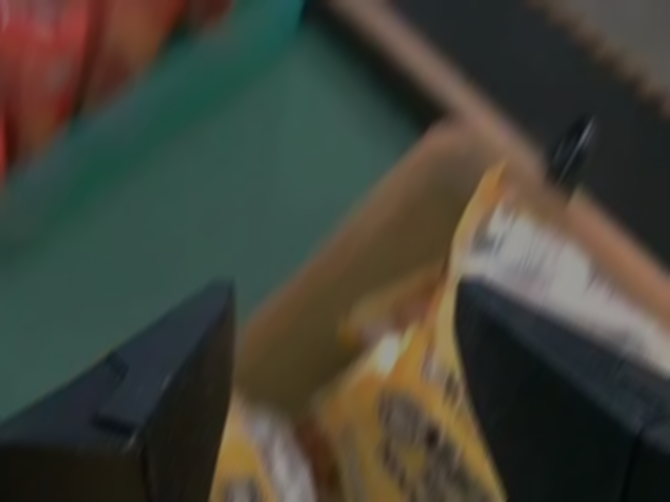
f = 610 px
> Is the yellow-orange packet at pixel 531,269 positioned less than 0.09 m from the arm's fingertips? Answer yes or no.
No.
